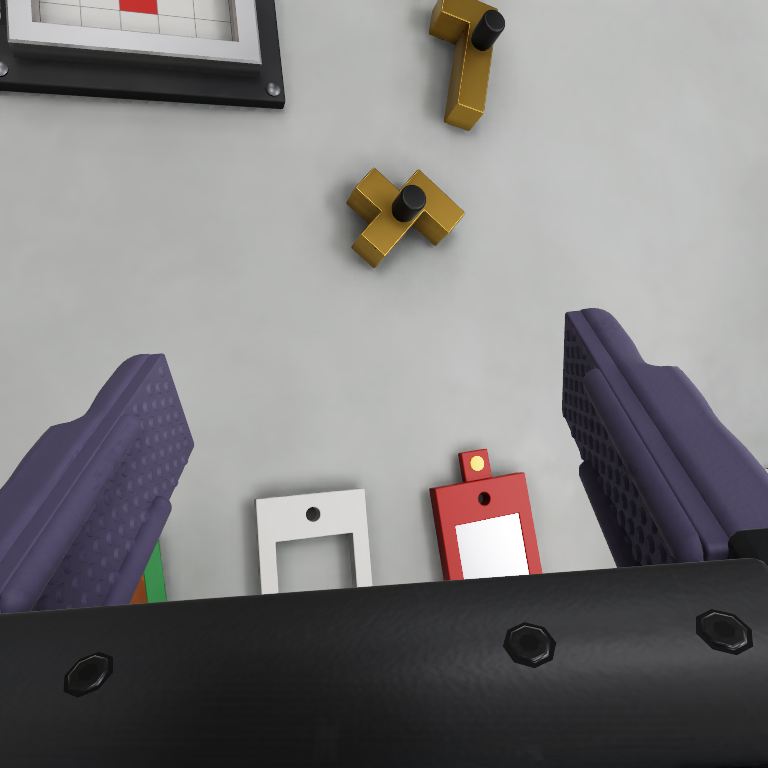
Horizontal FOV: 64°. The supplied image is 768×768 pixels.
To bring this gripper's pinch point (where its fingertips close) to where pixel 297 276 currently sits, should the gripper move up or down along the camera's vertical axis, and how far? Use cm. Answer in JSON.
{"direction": "up", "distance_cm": 5.6}

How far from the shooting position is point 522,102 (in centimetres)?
38.9

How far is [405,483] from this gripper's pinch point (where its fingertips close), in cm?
18.3

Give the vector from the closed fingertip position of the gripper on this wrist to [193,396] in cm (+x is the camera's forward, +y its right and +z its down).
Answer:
(14.8, -8.9, 0.7)

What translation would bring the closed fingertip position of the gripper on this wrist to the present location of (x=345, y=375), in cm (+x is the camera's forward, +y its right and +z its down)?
(17.3, -1.6, -0.4)

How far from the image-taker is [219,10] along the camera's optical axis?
1.073 ft

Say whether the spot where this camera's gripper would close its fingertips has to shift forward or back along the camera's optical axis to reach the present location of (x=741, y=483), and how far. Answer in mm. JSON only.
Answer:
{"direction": "back", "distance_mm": 67}

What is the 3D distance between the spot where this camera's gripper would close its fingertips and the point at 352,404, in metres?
0.17

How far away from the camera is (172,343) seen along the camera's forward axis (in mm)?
302

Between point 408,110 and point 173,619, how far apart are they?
0.35m

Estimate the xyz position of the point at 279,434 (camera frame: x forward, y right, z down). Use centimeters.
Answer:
(31.2, -5.3, 2.5)

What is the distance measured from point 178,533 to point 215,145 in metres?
0.20

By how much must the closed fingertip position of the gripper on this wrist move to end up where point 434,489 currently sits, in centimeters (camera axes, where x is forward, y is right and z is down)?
(17.1, 3.0, 5.6)

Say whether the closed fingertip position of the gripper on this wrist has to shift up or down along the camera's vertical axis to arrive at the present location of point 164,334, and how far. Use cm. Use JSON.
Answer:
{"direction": "up", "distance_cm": 2.4}

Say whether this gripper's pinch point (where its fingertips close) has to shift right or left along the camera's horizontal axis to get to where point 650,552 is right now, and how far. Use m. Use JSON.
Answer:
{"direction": "right", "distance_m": 0.047}

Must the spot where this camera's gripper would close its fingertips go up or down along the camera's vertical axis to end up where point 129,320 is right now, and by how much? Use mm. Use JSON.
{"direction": "up", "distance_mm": 30}

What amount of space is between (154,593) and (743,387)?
1.235 feet

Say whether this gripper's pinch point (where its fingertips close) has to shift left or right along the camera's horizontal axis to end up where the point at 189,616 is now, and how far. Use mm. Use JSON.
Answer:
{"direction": "left", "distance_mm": 17}

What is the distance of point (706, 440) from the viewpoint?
0.315 ft

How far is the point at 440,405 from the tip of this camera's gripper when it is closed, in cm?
19.1
